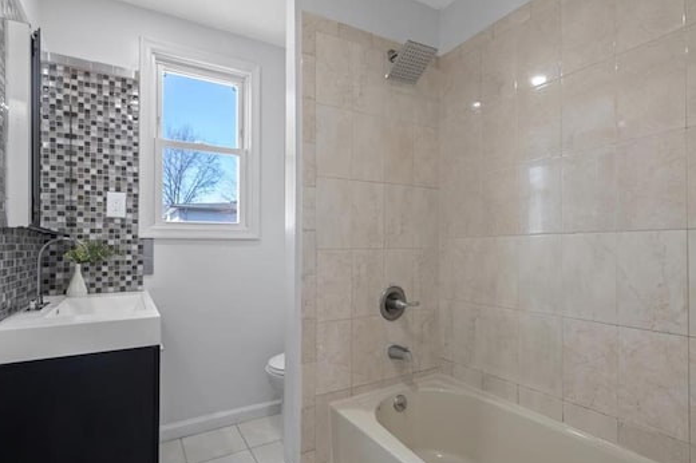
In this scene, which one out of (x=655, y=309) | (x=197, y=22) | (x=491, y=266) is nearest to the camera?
(x=655, y=309)

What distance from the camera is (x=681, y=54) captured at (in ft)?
4.07

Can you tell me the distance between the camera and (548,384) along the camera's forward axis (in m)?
1.57

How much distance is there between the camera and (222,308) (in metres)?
2.44

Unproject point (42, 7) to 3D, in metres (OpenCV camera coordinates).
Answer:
(-1.67, -1.22, 2.10)

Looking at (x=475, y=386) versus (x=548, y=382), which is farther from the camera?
(x=475, y=386)

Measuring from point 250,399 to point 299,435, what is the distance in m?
0.96

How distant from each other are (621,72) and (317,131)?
121 cm

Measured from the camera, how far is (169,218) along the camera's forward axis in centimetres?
238

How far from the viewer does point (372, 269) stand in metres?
1.90

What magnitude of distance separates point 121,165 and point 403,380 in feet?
6.76

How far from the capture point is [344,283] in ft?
5.97

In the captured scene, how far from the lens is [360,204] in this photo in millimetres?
1880

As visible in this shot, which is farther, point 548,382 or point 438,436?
point 438,436

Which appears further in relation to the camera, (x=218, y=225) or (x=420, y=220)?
(x=218, y=225)

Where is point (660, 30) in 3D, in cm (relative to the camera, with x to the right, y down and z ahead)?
(105, -68, 129)

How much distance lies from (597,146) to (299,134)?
1.23m

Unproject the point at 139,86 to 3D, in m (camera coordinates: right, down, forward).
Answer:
(-1.26, -0.87, 2.30)

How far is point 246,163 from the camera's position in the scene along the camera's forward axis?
2.63 metres

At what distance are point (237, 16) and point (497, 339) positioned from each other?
2451 mm

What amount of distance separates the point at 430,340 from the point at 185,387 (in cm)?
155

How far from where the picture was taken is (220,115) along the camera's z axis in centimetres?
263

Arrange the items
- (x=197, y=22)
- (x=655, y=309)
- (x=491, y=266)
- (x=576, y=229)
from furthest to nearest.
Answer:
(x=197, y=22) > (x=491, y=266) > (x=576, y=229) > (x=655, y=309)
